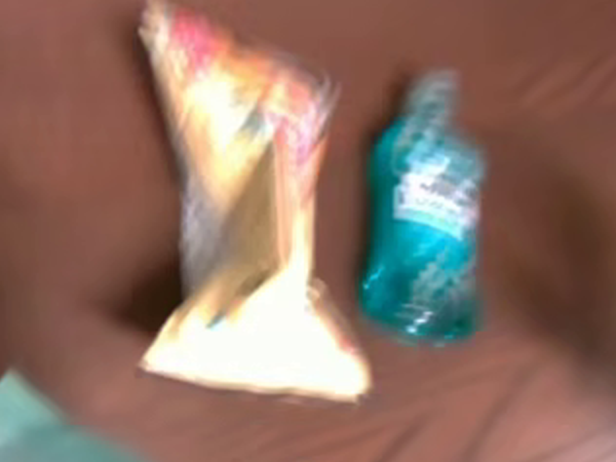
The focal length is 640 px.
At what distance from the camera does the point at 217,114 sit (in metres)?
0.315

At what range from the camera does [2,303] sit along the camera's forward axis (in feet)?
0.940

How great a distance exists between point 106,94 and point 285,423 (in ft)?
0.682

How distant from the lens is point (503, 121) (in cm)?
53.0

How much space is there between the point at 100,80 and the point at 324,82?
15.5cm

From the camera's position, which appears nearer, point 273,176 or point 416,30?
point 273,176

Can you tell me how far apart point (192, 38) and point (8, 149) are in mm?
108

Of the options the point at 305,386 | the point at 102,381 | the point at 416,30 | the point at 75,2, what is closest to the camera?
the point at 102,381

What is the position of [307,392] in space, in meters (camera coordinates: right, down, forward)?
(-0.001, 0.093, 0.359)

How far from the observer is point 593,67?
0.629 meters

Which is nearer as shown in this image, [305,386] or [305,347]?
[305,347]

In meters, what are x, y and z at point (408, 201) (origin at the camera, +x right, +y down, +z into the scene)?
(0.060, -0.017, 0.397)

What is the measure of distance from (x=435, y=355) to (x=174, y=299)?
18.3 cm

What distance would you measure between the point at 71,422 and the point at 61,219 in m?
0.101

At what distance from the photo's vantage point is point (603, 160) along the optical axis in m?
0.592

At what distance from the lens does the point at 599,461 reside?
473mm

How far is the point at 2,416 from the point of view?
0.890ft

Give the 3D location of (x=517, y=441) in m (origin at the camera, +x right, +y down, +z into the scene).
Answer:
(0.143, 0.145, 0.435)

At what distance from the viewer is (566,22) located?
62.6cm

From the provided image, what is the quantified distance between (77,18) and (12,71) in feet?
0.171

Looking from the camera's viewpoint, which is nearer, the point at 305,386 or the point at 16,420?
the point at 16,420

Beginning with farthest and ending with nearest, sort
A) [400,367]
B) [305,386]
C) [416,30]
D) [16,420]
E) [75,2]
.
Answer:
[416,30] → [400,367] → [75,2] → [305,386] → [16,420]

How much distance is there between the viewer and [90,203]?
12.77 inches
